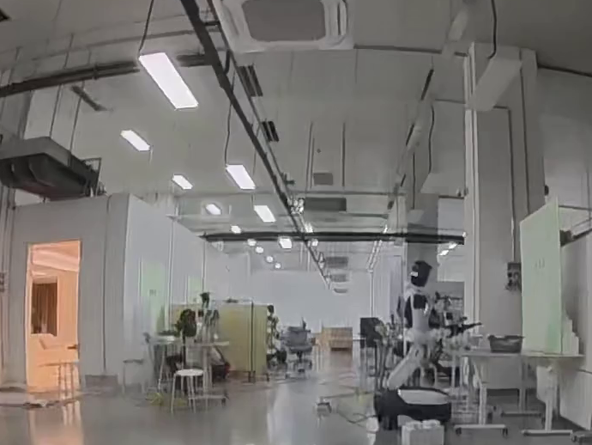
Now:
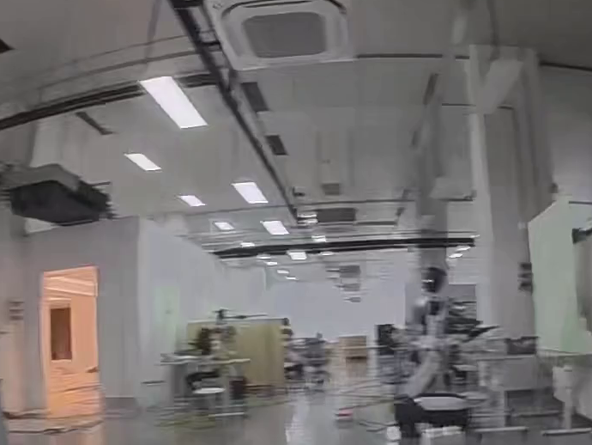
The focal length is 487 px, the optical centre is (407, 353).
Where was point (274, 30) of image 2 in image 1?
[273, 13]
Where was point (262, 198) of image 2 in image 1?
[252, 183]
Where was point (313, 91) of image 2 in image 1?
[309, 79]
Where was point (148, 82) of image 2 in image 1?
[145, 58]
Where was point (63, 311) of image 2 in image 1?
[48, 286]
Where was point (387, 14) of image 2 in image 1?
[390, 5]
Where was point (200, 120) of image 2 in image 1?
[194, 101]
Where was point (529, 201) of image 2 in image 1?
[521, 201]
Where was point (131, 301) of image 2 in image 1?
[116, 279]
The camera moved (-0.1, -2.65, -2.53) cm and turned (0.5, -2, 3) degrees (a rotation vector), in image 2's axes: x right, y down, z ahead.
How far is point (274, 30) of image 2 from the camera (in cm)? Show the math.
In image 1: (273, 13)
Lens distortion: too large to triangulate
Estimated depth ≈ 302.0 cm
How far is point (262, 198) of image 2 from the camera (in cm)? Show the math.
In image 1: (252, 183)
Lens distortion: too large to triangulate
Estimated depth ≈ 751.1 cm
